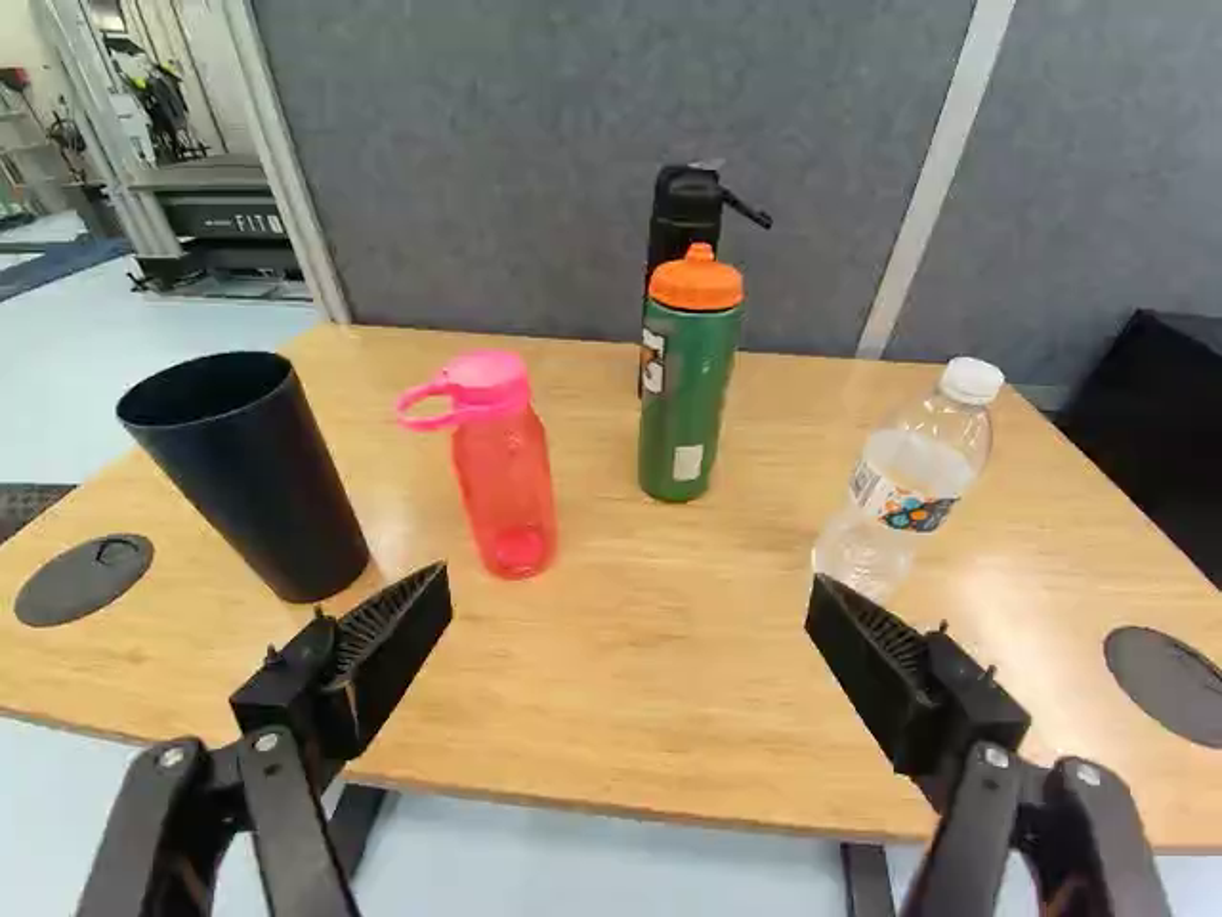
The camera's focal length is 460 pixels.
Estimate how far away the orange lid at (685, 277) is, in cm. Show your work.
True span: about 6.4 cm
Endpoints: (652, 277), (741, 277)
Apparent span = 741 - 652 = 89 px
Distance = focal length * true span / apparent span = 460 * 6.4 / 89 = 33.1 cm
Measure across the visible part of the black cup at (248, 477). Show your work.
True span: about 8.4 cm
Endpoints: (205, 516), (314, 421)
Apparent span = sqrt((314 - 205)^2 + (516 - 421)^2) = 145 px
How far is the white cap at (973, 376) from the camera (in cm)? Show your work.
True span: about 2.5 cm
Endpoints: (963, 402), (980, 359)
Apparent span = sqrt((980 - 963)^2 + (402 - 359)^2) = 46 px
Distance = focal length * true span / apparent span = 460 * 2.5 / 46 = 25.0 cm
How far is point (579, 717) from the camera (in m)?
0.29
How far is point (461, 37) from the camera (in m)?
0.52
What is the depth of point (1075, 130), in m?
0.51
